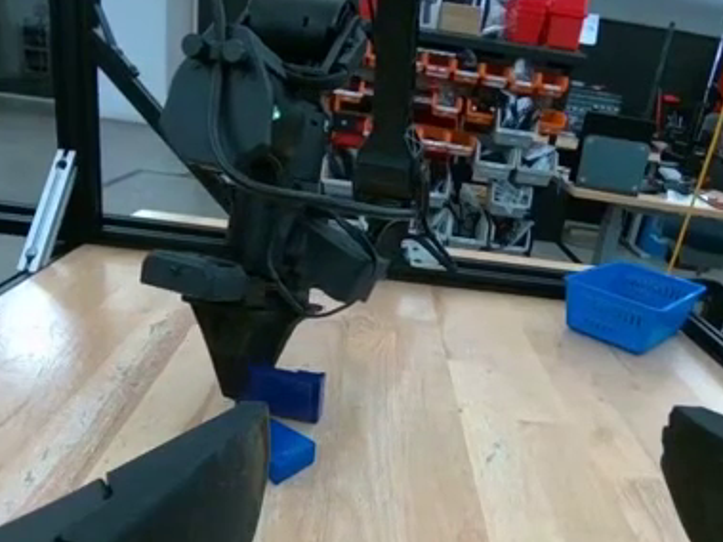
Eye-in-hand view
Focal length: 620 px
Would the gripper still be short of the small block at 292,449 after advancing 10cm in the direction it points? Yes
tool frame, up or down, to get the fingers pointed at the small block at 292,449 Down
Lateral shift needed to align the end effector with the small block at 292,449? 8.0cm left
